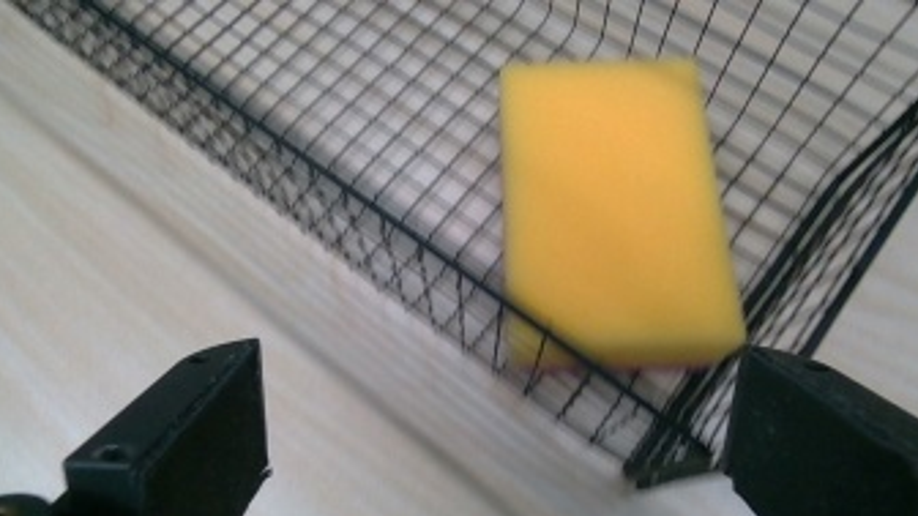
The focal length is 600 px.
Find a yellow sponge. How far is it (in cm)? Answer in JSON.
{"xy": [621, 214], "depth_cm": 18.8}
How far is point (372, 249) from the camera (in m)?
0.228
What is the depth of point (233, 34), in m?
0.266
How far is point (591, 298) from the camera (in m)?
0.179
